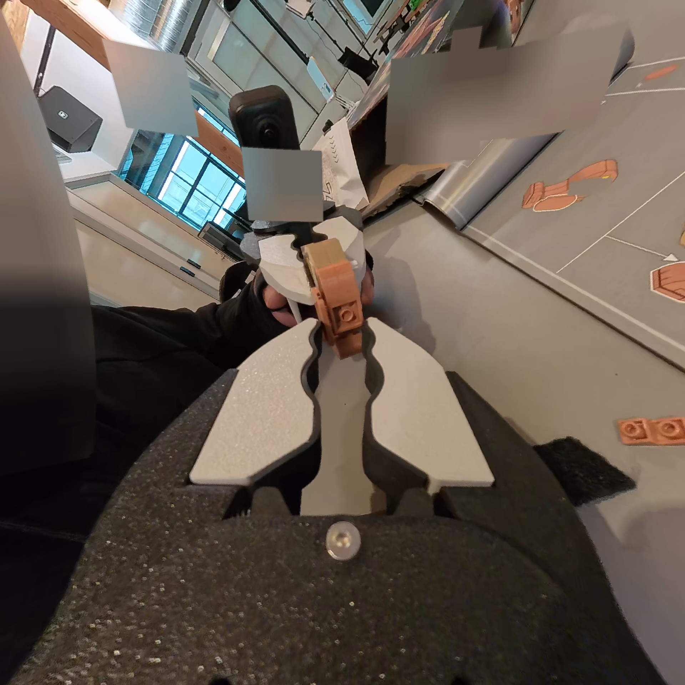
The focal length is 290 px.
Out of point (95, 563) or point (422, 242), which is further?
point (422, 242)

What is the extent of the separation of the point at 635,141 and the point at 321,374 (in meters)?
0.27

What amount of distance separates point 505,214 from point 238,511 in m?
0.22

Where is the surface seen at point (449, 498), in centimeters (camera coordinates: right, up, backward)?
(2.2, -3.3, -6.0)

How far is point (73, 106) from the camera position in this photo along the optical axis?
10.316 ft

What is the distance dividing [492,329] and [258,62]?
6.79 metres

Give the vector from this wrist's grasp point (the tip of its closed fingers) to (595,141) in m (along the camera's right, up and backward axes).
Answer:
(0.147, 0.107, -0.023)

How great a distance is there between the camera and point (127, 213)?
10.701ft

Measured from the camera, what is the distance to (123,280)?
2.58 metres

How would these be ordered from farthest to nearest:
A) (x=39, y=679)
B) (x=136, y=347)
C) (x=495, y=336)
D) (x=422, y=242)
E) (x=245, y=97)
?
(x=136, y=347), (x=422, y=242), (x=245, y=97), (x=495, y=336), (x=39, y=679)

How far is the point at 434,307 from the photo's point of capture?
0.692 ft

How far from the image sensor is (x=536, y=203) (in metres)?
0.18

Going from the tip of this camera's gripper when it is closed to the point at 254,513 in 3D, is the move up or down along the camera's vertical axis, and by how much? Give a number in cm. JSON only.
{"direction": "down", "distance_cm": 4.3}

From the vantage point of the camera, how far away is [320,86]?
1.99 meters

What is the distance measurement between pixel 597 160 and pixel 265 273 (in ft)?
0.66

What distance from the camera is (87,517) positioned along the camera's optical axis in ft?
0.68

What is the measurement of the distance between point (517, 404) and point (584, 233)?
3.71 inches

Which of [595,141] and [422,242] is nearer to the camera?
[595,141]

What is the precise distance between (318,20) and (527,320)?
6140mm

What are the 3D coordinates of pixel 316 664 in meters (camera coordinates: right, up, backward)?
(-0.003, -0.042, -0.038)

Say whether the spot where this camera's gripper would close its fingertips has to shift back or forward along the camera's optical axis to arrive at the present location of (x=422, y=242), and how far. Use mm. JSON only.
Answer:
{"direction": "forward", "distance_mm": 125}

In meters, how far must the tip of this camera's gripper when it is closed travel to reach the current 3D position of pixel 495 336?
0.09

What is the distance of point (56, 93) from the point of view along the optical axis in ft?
10.05

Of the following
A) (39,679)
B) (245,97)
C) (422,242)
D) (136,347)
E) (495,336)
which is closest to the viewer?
(39,679)

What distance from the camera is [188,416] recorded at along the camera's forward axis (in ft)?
0.25

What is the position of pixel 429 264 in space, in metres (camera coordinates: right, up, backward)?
(0.073, 0.066, -0.243)

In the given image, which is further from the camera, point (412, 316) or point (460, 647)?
point (412, 316)
